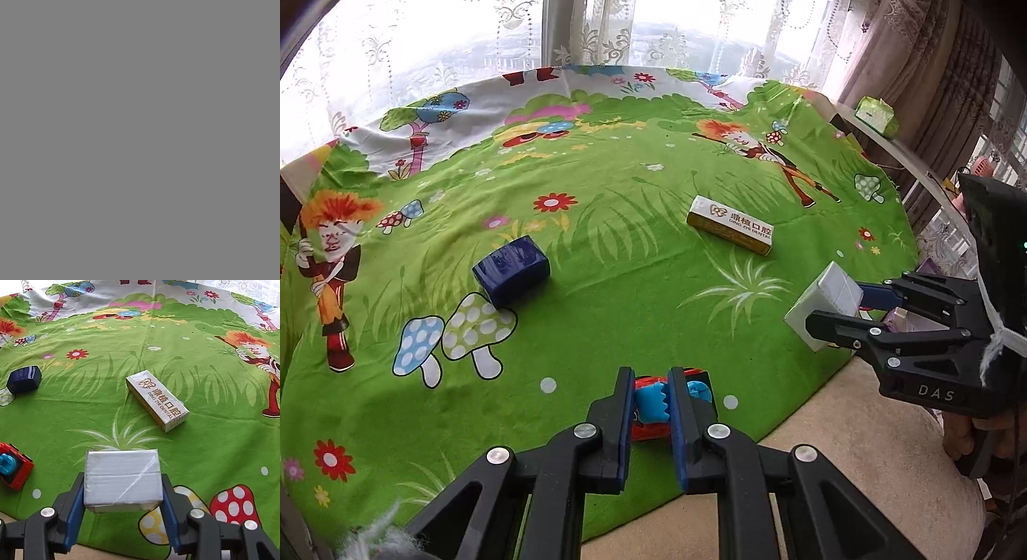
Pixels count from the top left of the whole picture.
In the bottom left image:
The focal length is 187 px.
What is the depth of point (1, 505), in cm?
15.0
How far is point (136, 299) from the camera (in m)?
0.428
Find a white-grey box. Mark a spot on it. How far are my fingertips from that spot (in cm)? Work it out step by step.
Where the fingertips would meet: at (125, 479), depth ≈ 12.9 cm
White-grey box: at (122, 478), depth ≈ 10.2 cm
Ahead = object depth - fingertip depth = 10.2 - 12.9 = -2.7 cm
Right of the fingertips ≈ -0.2 cm
Down from the fingertips ≈ -0.8 cm
Total distance = √(ahead² + right² + down²) = √((-2.7)² + (-0.2)² + (-0.8)²) = 2.8 cm
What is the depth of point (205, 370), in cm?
23.8
